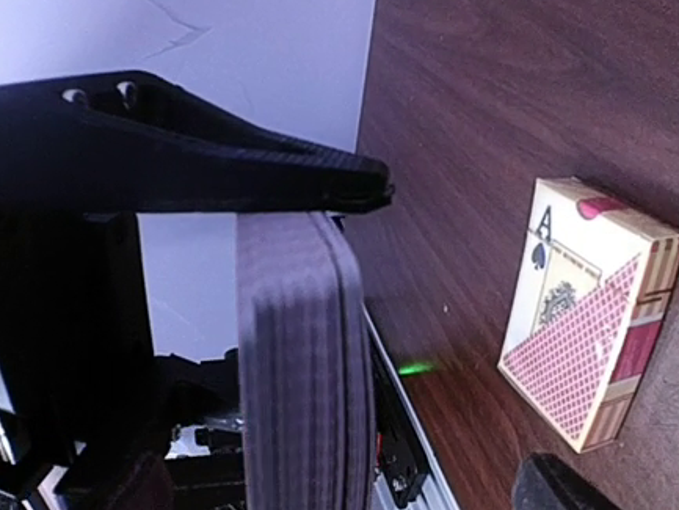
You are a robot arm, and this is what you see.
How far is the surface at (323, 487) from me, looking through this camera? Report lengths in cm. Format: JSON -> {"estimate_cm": 7.2}
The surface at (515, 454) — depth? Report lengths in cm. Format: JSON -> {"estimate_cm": 26.1}
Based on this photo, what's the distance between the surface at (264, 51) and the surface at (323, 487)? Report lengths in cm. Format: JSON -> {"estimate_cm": 43.9}
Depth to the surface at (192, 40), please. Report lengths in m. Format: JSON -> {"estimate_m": 0.436}
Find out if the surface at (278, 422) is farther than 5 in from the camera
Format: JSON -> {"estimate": false}
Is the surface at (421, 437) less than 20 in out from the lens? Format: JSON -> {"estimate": true}
